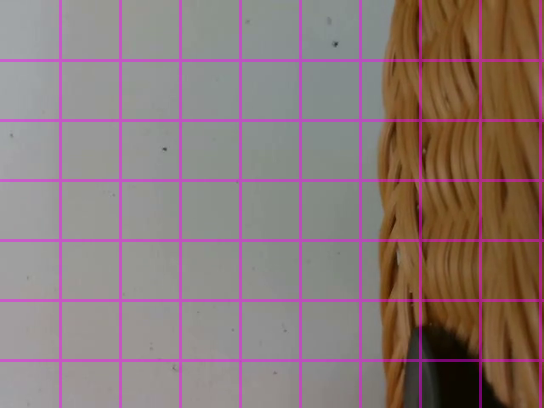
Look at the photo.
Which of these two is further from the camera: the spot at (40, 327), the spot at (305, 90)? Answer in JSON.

{"value": "spot at (305, 90)"}

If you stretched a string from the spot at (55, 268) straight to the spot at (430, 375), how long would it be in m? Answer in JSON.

{"value_m": 0.135}

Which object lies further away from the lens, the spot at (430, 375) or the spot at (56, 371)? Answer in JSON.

{"value": "spot at (56, 371)"}

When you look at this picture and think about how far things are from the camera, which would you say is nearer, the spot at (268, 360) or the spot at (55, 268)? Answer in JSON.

{"value": "spot at (55, 268)"}

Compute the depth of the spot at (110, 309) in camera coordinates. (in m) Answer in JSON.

{"value_m": 0.188}

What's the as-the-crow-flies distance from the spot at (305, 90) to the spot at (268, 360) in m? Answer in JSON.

{"value_m": 0.118}

